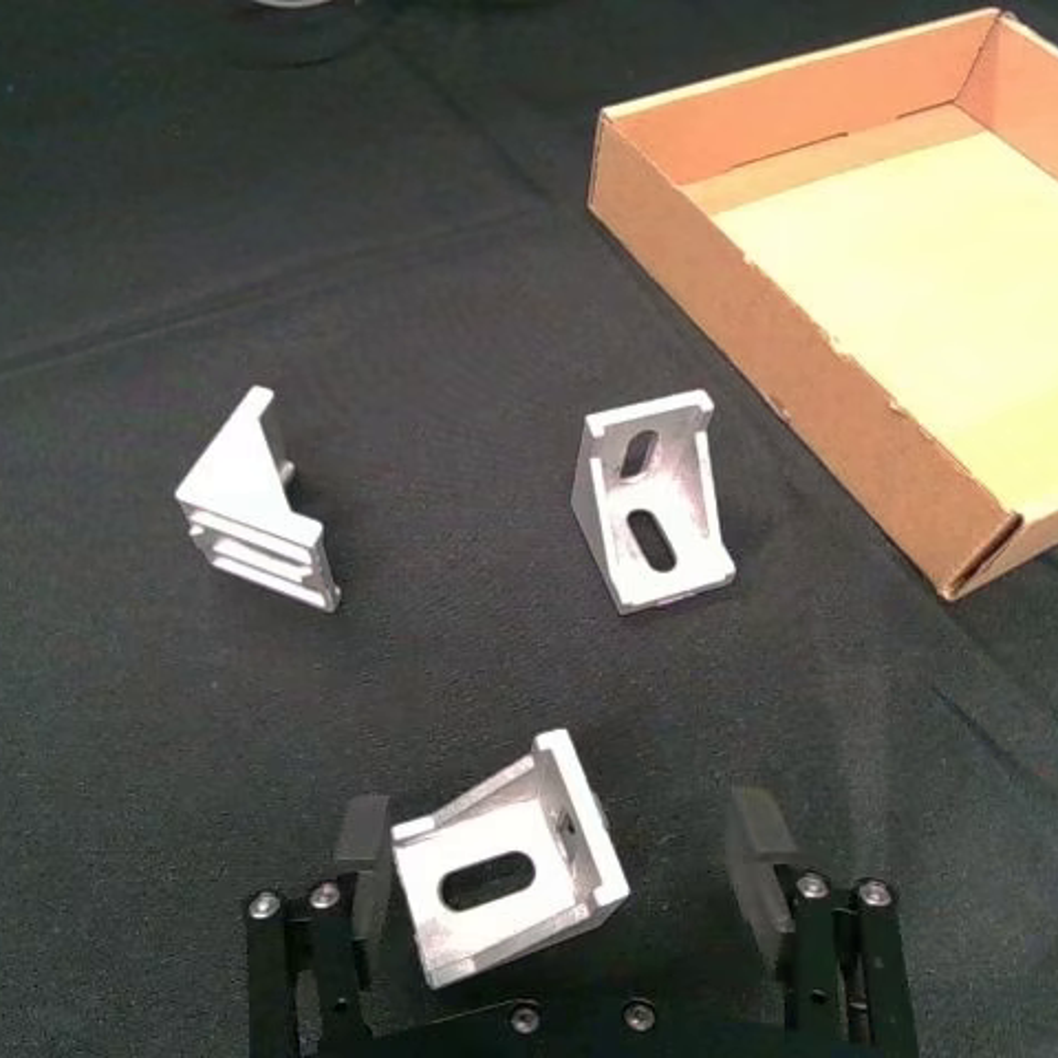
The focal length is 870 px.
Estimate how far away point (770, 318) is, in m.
0.270
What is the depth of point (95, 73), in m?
0.372
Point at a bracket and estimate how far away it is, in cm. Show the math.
Pixel: (503, 895)
Edge pixels: (471, 790), (536, 951)
Apparent size = √((536 - 471)² + (951 - 790)²) = 174 px
True size ≈ 3.6 cm
Distance from the camera = focal length · true size / apparent size = 870 · 3.6 / 174 = 18.0 cm
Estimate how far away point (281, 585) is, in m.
0.235
